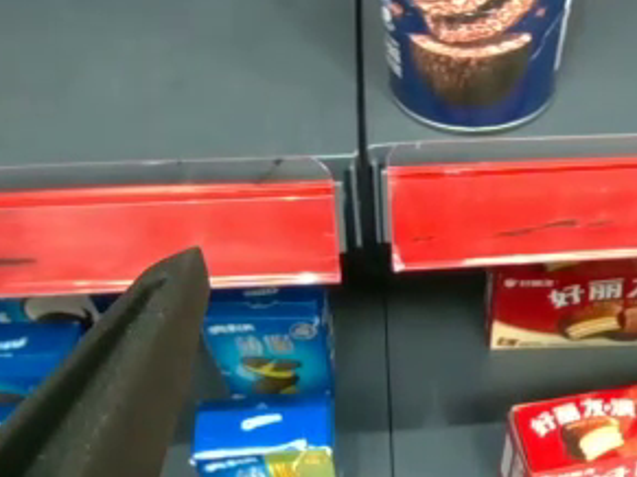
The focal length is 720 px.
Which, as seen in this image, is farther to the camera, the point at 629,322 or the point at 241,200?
the point at 629,322

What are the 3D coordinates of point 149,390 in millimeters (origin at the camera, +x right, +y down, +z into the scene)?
(-23, 21, 102)

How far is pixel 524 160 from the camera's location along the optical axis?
10.08 inches

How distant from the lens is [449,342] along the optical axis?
67.1 centimetres

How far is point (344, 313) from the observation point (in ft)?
2.327

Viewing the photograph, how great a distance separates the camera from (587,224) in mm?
257

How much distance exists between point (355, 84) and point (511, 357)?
431mm

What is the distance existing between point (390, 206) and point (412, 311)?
0.452m

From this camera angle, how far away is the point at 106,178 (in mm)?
281

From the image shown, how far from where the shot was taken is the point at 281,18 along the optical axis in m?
0.331

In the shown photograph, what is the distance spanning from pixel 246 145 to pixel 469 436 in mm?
421

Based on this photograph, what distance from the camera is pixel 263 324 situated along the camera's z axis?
0.566m

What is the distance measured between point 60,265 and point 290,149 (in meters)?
0.098

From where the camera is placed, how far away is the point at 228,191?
26.7cm

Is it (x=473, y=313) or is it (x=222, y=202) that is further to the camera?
(x=473, y=313)

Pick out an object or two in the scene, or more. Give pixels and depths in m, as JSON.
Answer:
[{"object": "blue can", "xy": [473, 14], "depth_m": 0.229}]

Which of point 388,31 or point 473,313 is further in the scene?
point 473,313

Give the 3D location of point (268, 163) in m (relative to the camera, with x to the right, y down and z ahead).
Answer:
(-0.017, -0.027, 0.269)
